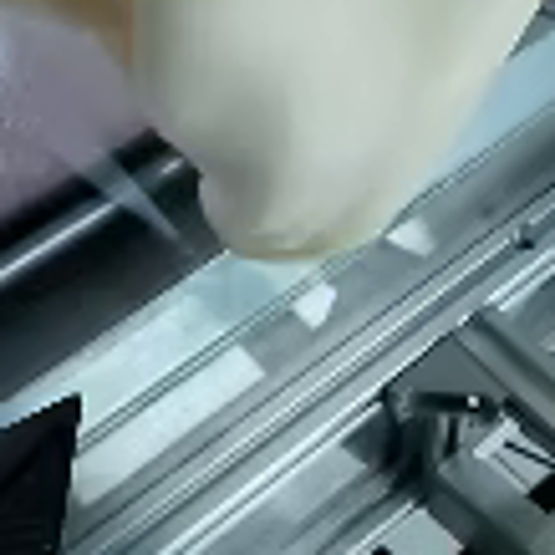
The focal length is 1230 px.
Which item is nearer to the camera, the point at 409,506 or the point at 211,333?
the point at 211,333

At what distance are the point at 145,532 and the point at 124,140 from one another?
0.513 ft

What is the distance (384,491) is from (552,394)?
11.4cm

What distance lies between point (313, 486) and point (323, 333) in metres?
0.093

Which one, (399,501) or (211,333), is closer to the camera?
(211,333)

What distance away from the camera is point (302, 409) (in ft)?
1.309

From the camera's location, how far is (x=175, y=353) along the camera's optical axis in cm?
34.0

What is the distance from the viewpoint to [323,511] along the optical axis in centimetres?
49.3

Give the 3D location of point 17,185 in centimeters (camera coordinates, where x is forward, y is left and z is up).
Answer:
(25.4, 5.3, 1.9)

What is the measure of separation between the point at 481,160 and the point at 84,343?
0.149 meters

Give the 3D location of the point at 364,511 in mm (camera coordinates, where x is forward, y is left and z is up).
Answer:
(510, -36, -97)

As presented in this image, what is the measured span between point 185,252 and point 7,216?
0.061m

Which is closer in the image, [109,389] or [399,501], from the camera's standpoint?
[109,389]

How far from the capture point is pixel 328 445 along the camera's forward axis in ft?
1.320

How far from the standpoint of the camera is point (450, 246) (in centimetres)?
41.9

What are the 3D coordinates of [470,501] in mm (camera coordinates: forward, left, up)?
(484, -77, -89)

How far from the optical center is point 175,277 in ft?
1.027

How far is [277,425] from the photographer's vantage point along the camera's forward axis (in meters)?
0.395

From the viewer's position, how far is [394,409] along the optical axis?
421 mm

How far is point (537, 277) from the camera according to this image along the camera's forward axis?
0.434m

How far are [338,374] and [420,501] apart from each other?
0.136 metres
